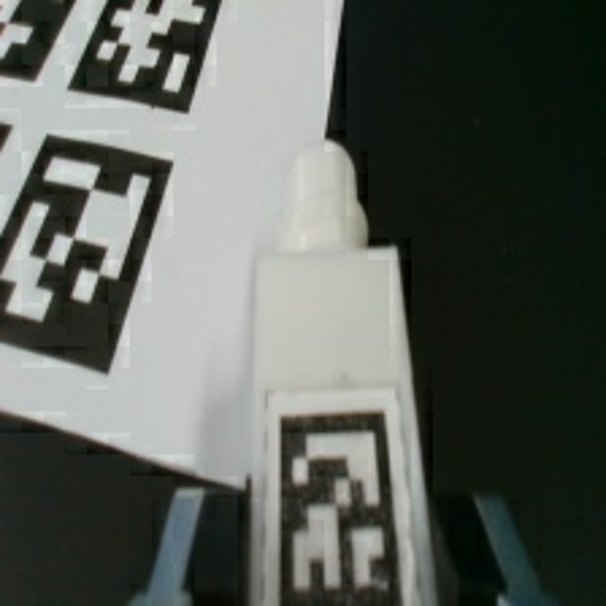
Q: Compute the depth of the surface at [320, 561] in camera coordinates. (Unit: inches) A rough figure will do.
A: 3in.
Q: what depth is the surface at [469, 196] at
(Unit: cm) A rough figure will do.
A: 14cm.
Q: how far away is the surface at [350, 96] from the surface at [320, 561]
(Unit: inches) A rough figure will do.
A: 4in.
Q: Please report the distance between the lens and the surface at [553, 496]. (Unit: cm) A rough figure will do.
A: 10cm.
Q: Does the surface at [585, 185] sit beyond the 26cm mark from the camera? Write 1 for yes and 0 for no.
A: 0
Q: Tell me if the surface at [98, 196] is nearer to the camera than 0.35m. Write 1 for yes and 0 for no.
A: 1
